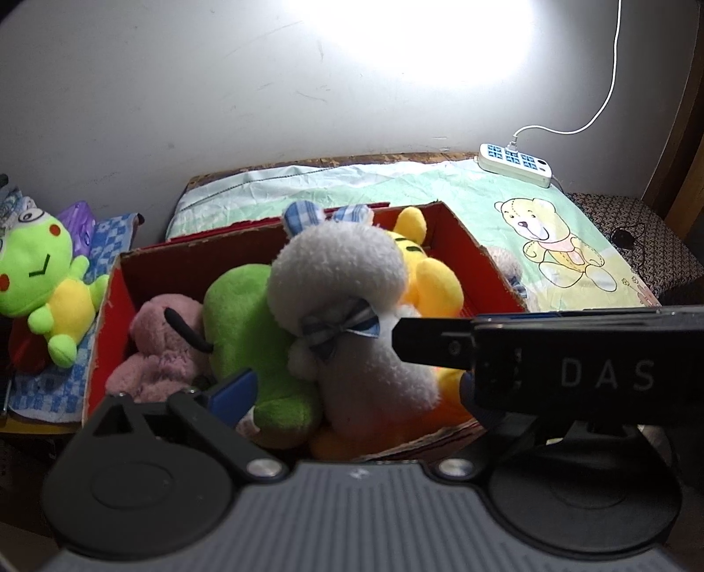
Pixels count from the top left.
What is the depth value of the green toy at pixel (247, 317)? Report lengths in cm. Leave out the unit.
19
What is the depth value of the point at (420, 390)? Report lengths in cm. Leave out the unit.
16
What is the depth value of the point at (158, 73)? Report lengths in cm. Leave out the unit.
40
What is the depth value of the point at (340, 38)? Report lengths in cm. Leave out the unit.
47
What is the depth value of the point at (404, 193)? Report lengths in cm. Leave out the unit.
55
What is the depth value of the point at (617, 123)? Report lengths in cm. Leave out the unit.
75
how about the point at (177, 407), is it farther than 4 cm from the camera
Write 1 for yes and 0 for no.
1
